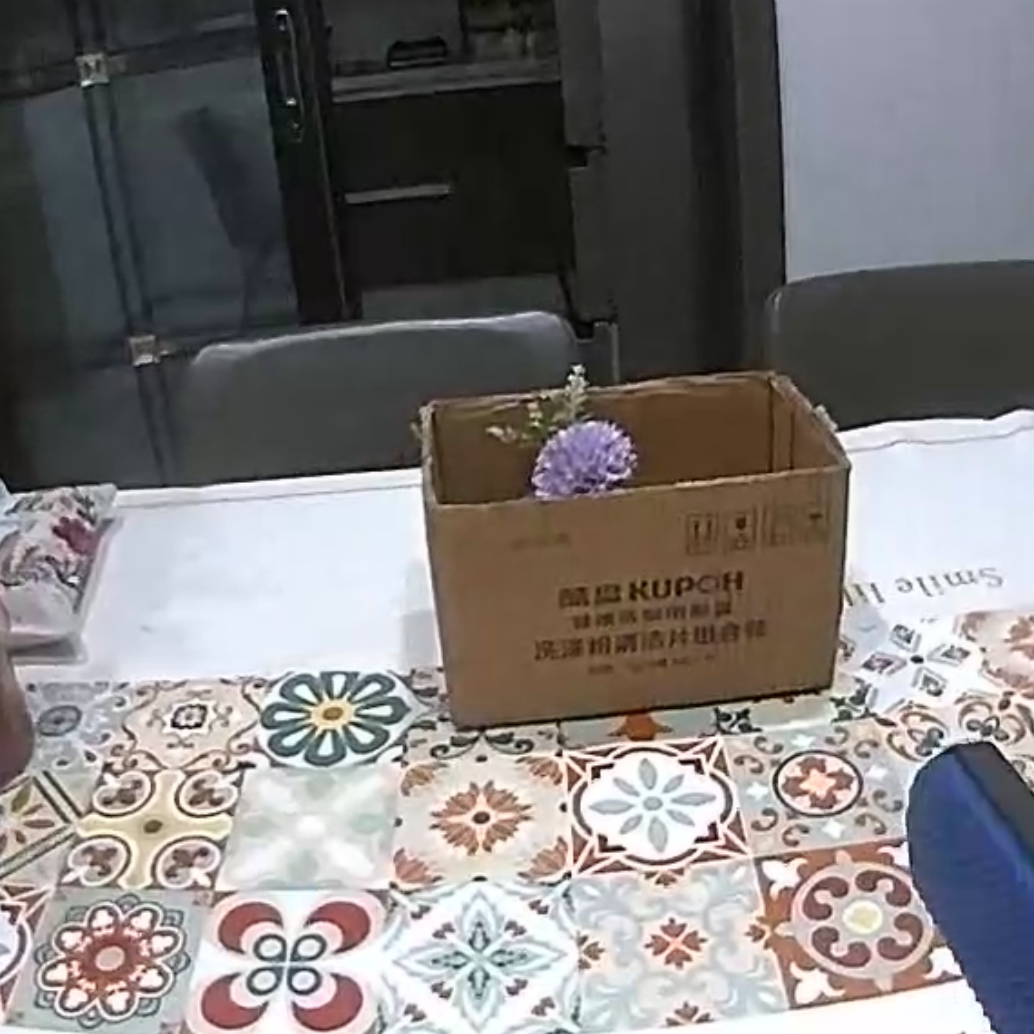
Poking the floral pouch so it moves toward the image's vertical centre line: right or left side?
left
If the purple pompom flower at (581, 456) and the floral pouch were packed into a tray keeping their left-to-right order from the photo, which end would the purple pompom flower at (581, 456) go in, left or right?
right
